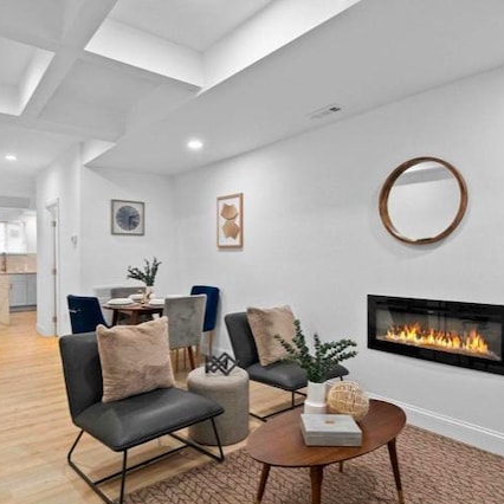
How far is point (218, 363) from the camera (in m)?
2.830
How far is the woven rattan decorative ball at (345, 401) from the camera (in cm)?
204.7
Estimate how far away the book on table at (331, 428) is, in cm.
181.4
